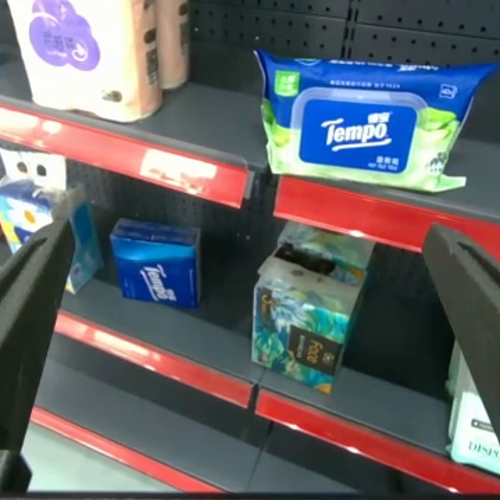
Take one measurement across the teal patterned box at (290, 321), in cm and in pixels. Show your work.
True span ≈ 12.8 cm
Edge pixels: (254, 309), (345, 339)
Span in pixels = √((345 − 254)² + (339 − 309)²) = 96 px
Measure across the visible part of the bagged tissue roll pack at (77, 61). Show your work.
True span ≈ 14.4 cm
Edge pixels: (24, 61), (157, 61)
Span in pixels = 157 − 24 = 133 px
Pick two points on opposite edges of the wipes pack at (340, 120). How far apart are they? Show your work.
True span ≈ 16.9 cm
Edge pixels: (263, 117), (460, 127)
Span in pixels = √((460 − 263)² + (127 − 117)²) = 197 px
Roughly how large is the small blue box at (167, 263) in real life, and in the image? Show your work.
True span ≈ 14.4 cm
Edge pixels: (114, 257), (199, 268)
Span in pixels = √((199 − 114)² + (268 − 257)²) = 86 px
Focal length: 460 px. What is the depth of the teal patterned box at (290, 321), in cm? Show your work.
Distance from the camera = focal length × true span ÷ span in pixels = 460 × 12.8 ÷ 96 = 61.3 cm
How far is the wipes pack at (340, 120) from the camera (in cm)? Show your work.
Distance from the camera = focal length × true span ÷ span in pixels = 460 × 16.9 ÷ 197 = 39.5 cm
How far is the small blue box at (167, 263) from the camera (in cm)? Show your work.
Distance from the camera = focal length × true span ÷ span in pixels = 460 × 14.4 ÷ 86 = 77.0 cm
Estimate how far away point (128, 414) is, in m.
1.05
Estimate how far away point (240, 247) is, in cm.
92.5
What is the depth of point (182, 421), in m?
1.04
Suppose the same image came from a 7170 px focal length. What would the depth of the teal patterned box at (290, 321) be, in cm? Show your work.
Distance from the camera = focal length × true span ÷ span in pixels = 7170 × 12.8 ÷ 96 = 956.0 cm
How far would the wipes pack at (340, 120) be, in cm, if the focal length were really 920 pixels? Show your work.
Distance from the camera = focal length × true span ÷ span in pixels = 920 × 16.9 ÷ 197 = 78.9 cm
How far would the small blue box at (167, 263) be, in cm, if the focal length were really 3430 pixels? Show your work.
Distance from the camera = focal length × true span ÷ span in pixels = 3430 × 14.4 ÷ 86 = 574.3 cm
